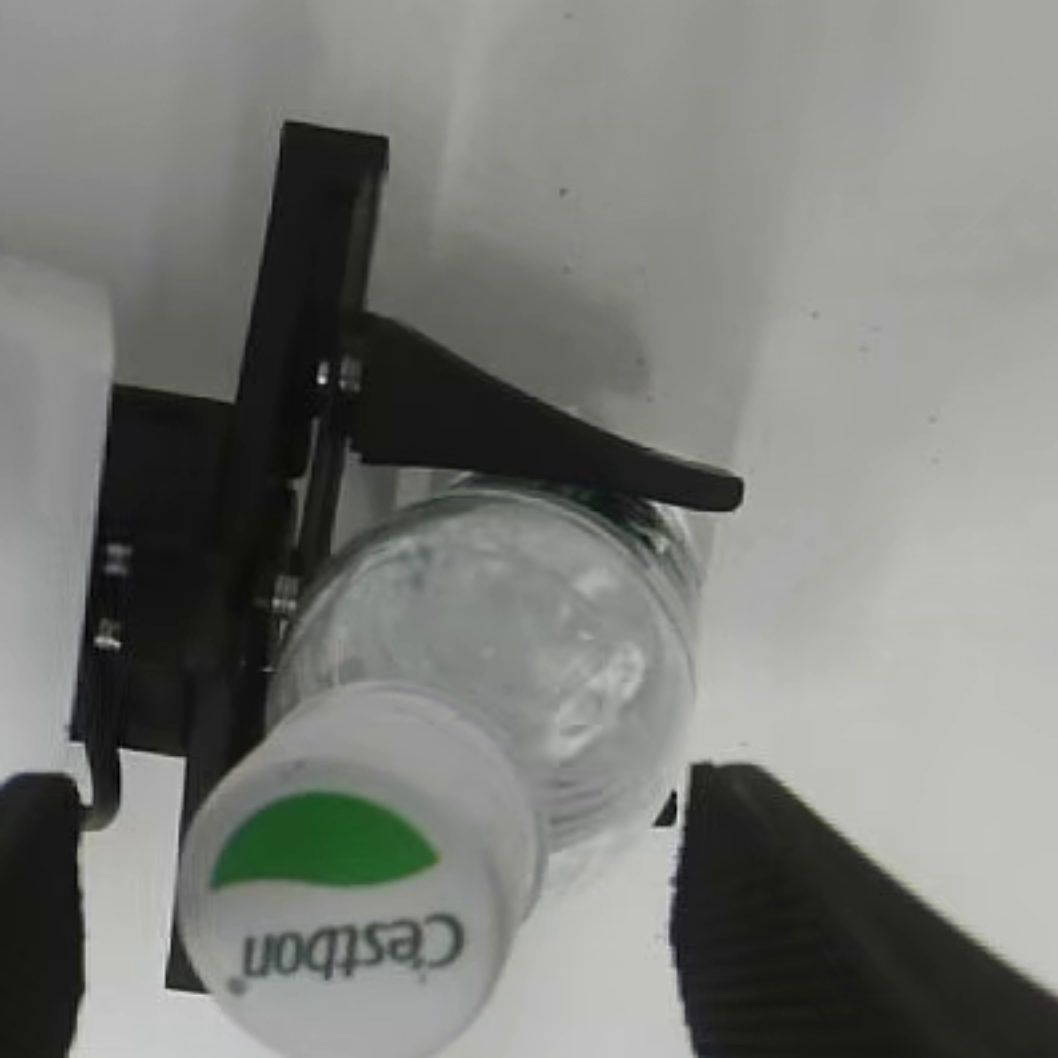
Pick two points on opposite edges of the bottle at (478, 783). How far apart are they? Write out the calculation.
Real size ≈ 5.0 cm
Endpoints: (272, 680), (616, 852)
Size in pixels = sqrt((616 - 272)^2 + (852 - 680)^2) = 385 px
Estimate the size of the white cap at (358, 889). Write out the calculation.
Real size ≈ 3.3 cm
Endpoints: (232, 1016), (501, 746)
Size in pixels = sqrt((501 - 232)^2 + (1016 - 746)^2) = 381 px
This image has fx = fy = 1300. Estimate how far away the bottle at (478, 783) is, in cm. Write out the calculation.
Depth = focal length * real size / size in pixels = 1300 * 5.0 / 385 = 16.9 cm
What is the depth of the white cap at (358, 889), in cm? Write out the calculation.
Depth = focal length * real size / size in pixels = 1300 * 3.3 / 381 = 11.3 cm
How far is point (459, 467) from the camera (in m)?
0.214
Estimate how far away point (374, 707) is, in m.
0.117
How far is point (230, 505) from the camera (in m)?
0.202
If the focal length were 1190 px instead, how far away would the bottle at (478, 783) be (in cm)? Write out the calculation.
Depth = focal length * real size / size in pixels = 1190 * 5.0 / 385 = 15.5 cm
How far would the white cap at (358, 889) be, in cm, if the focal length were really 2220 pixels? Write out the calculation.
Depth = focal length * real size / size in pixels = 2220 * 3.3 / 381 = 19.2 cm
